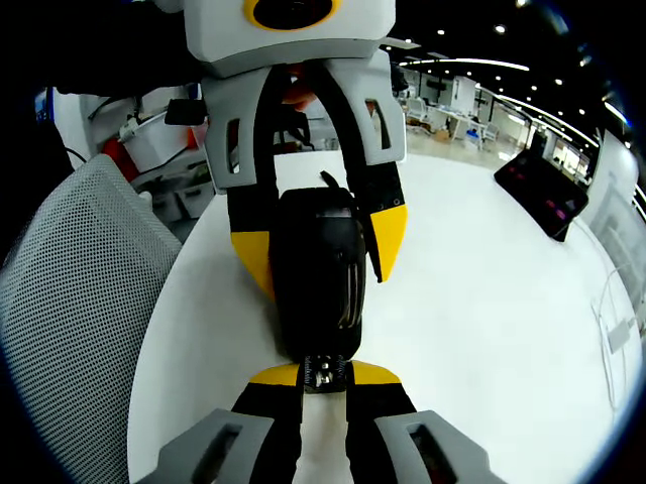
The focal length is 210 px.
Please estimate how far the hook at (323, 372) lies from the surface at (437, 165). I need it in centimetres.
Around 46.3 centimetres, point to point.
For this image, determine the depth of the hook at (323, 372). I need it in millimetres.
Close to 109 millimetres.
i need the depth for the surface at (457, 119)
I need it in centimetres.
About 259.5 centimetres from the camera.
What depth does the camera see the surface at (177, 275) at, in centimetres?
Roughly 18.9 centimetres from the viewpoint.
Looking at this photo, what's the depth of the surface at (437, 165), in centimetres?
About 39.6 centimetres from the camera.
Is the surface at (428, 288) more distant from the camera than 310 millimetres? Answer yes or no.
no
